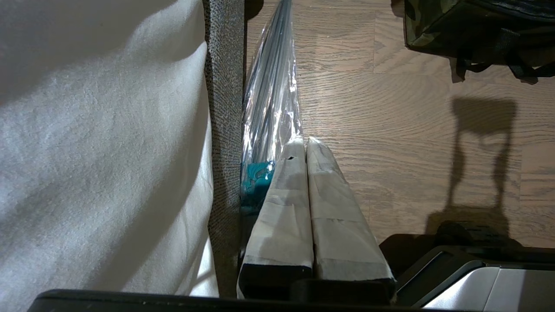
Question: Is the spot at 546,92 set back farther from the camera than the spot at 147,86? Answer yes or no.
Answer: Yes.

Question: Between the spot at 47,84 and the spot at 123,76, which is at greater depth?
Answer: The more distant is the spot at 123,76.

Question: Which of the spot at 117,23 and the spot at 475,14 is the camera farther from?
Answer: I'd go with the spot at 475,14.

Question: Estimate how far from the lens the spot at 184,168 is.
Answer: The spot at 184,168 sits about 191 mm away.

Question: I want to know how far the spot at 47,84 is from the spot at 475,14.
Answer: It's about 538 mm.

